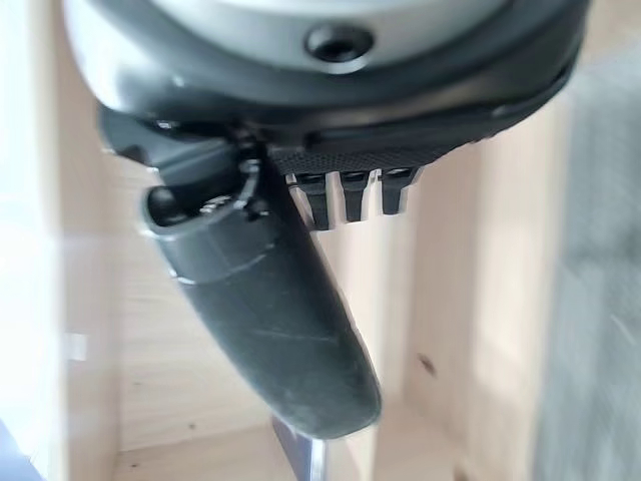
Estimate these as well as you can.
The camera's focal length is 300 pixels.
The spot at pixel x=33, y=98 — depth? Roughly 238 mm.
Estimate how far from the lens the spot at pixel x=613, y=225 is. 485 mm.
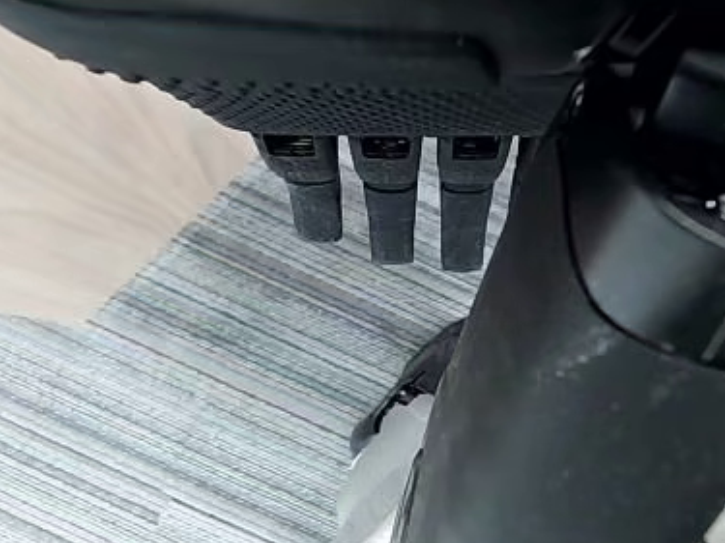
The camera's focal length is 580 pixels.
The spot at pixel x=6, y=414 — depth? Roughly 609 mm.
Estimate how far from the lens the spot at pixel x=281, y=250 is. 601 mm.
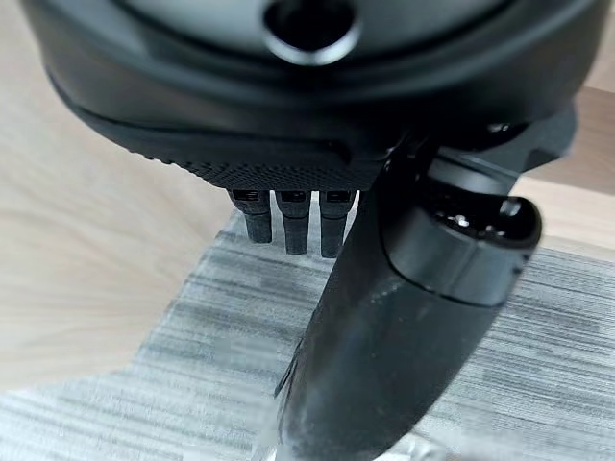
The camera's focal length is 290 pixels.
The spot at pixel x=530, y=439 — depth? Roughly 493 mm.
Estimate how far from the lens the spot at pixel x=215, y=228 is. 557 mm.
